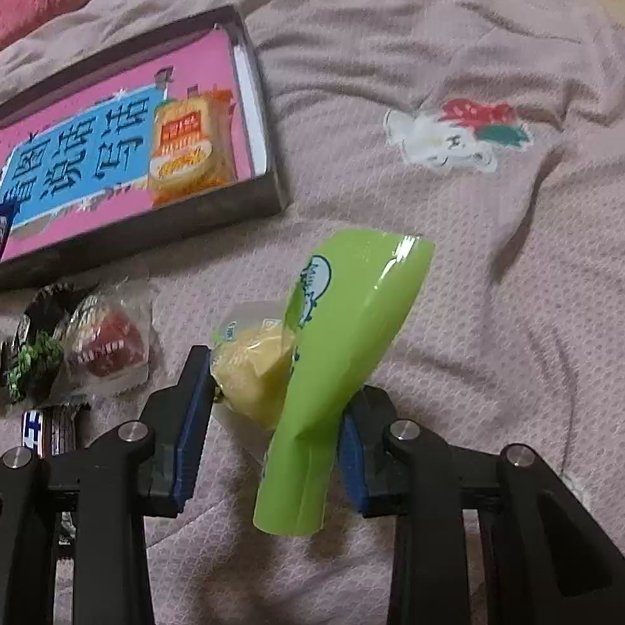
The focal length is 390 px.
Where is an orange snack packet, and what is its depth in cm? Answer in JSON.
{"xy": [190, 155], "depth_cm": 19.3}
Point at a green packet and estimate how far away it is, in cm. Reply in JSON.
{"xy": [357, 288], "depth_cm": 8.6}
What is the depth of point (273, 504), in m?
0.088
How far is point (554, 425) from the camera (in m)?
0.112
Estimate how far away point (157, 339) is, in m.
0.174
